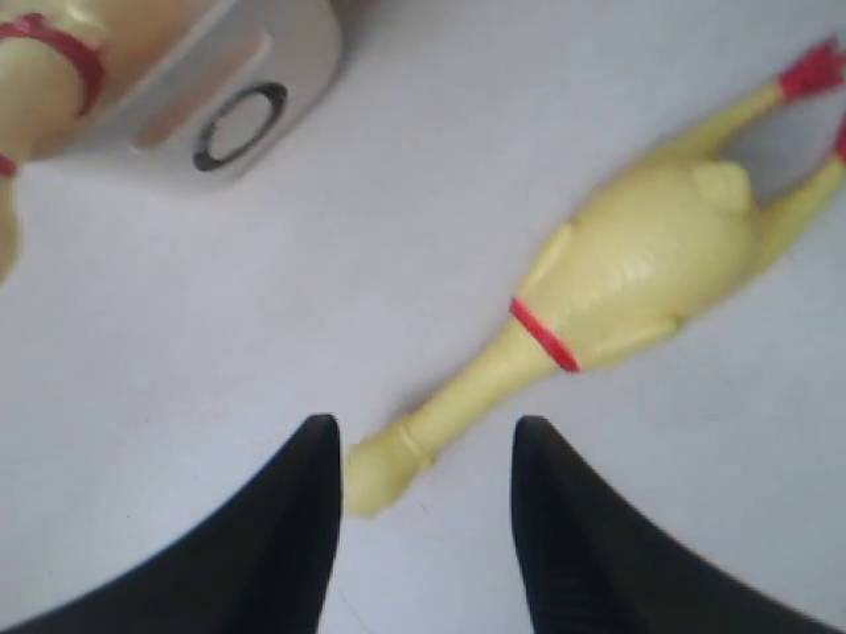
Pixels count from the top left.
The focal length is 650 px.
Q: how far up or down should you move the gripper, in its own frame, to line up on the leg @ (817, 73)?
(A) 6 centimetres down
(B) 6 centimetres up
A: (B) 6 centimetres up
Q: In order to align with the leg @ (817, 73), should the arm translate left or right?
(A) left
(B) right
A: (B) right
Q: How far forward is the leg @ (817, 73), measured from the fingertips along where the gripper points?
(A) 26 centimetres
(B) 39 centimetres
(C) 57 centimetres
A: (A) 26 centimetres
